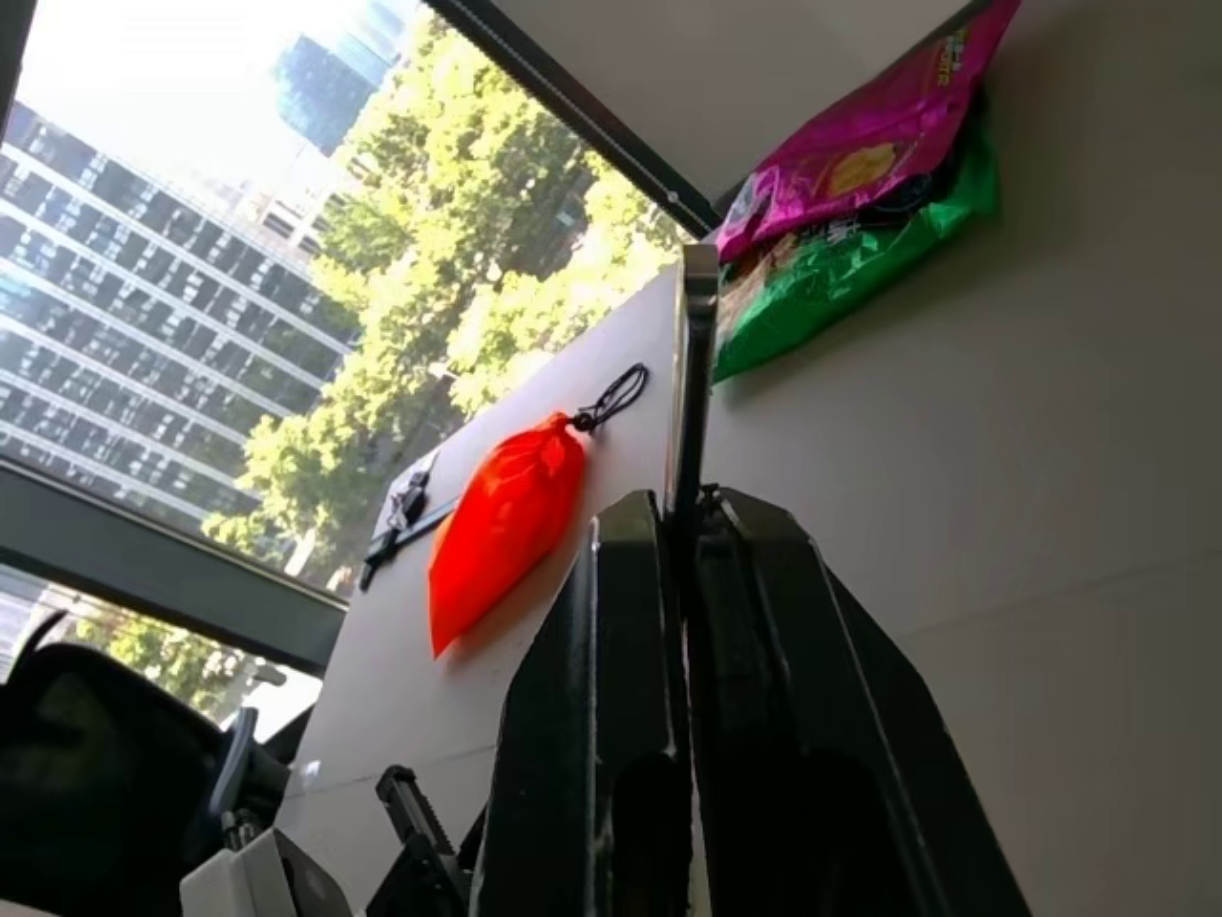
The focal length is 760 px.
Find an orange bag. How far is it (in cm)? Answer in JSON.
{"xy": [510, 516], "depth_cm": 55.5}
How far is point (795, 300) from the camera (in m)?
0.447
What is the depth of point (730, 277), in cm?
53.8
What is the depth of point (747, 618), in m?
0.070
